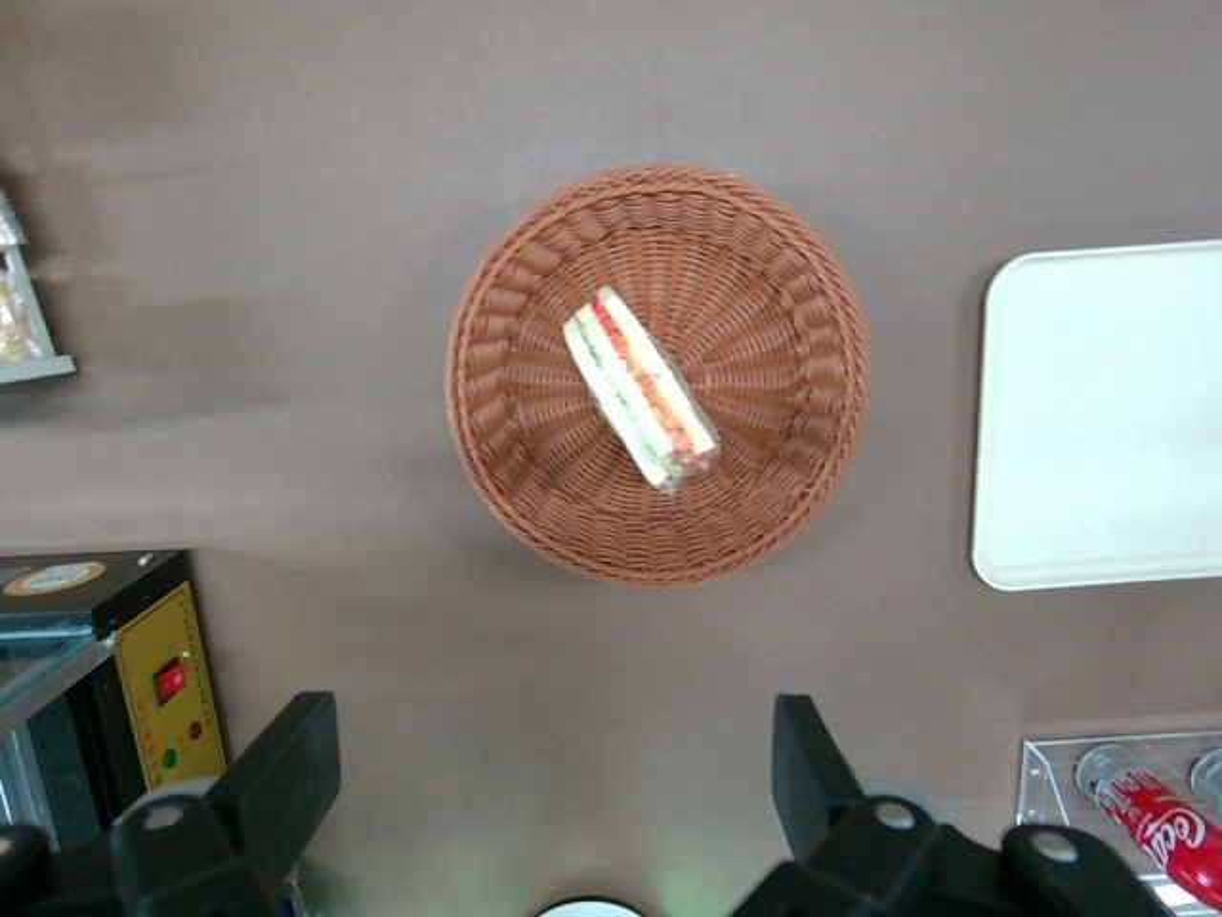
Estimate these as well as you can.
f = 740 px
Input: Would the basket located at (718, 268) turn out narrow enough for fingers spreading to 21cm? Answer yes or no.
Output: no
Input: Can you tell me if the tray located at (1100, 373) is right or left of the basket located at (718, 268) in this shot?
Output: right
